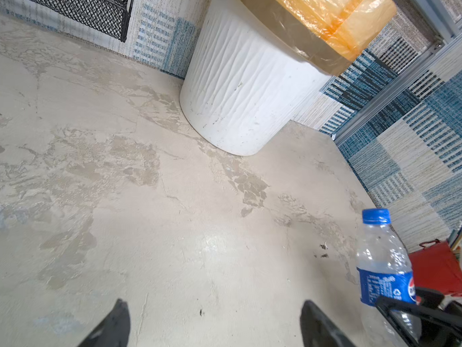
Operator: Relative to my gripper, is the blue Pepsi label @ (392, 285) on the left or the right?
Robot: right
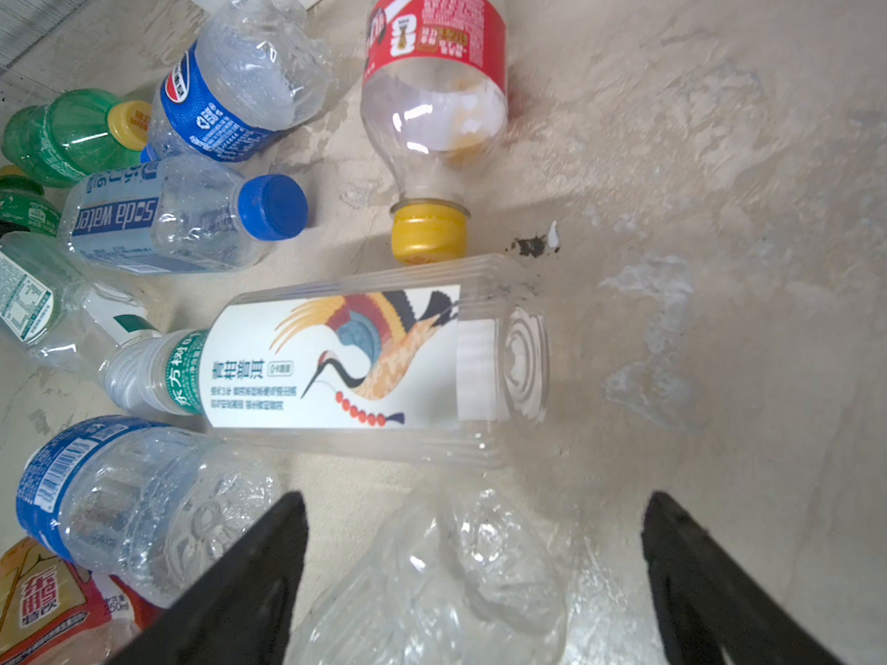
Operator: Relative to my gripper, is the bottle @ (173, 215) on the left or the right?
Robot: left
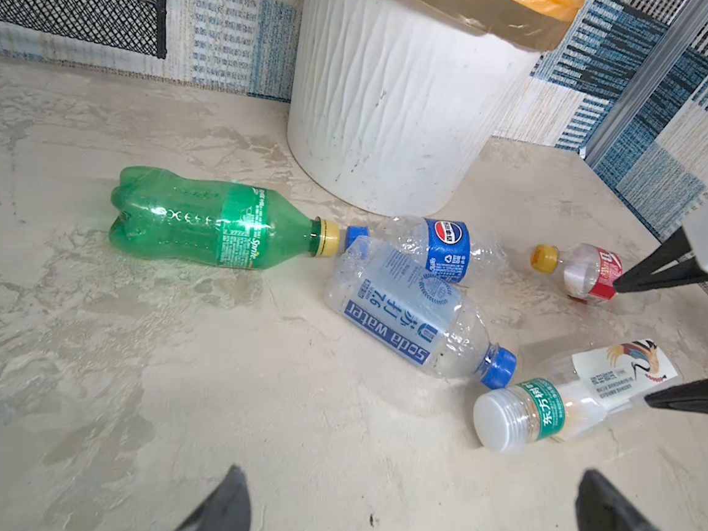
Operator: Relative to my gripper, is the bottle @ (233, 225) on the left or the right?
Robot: left
